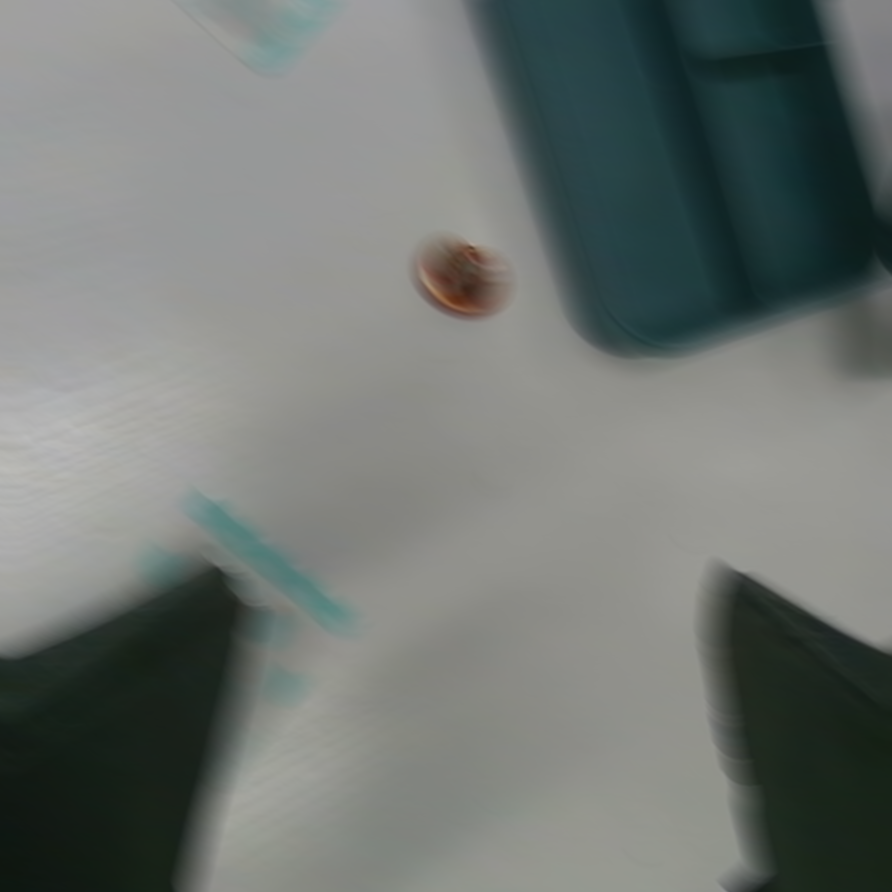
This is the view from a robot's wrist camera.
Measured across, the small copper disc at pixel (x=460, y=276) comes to 2.6 cm.
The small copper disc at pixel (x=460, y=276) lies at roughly 30.6 cm from the camera.
